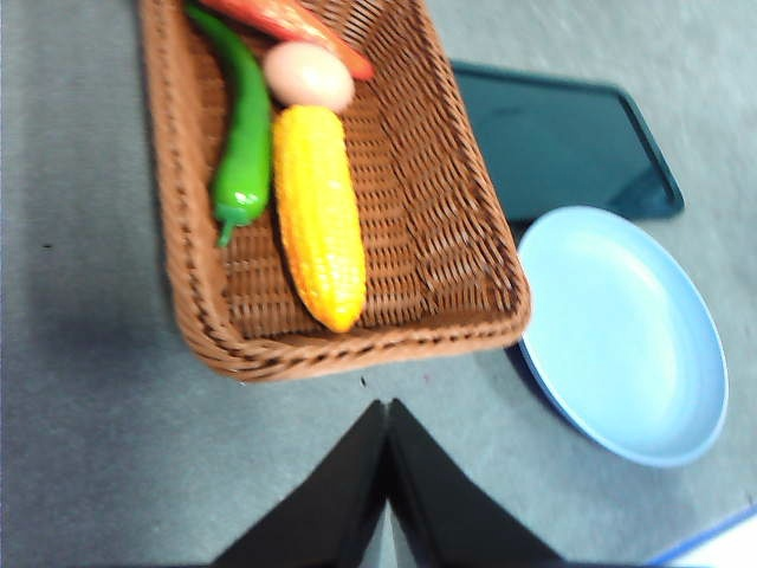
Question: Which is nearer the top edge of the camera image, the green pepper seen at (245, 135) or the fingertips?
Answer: The green pepper seen at (245, 135).

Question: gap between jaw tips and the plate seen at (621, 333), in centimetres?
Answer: ~35.7 centimetres.

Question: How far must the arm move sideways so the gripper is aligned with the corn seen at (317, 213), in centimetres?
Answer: Left by 3.9 centimetres.

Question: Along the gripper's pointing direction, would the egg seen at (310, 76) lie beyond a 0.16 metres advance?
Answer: Yes.

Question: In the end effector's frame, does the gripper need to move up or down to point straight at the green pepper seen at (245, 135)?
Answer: Up.

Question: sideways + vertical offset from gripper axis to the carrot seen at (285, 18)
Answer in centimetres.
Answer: Left by 6.6 centimetres, up by 11.0 centimetres.

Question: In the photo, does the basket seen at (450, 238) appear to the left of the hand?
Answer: No.

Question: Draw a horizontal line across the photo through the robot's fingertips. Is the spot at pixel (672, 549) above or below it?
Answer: Below.

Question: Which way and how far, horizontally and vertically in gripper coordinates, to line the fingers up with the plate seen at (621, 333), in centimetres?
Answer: Right by 18.5 centimetres, down by 11.5 centimetres.

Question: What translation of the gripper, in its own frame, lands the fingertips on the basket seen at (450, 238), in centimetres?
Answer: Right by 4.0 centimetres, down by 2.3 centimetres, forward by 23.2 centimetres.

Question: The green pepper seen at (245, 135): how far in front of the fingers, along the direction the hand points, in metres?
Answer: ~0.211 metres.

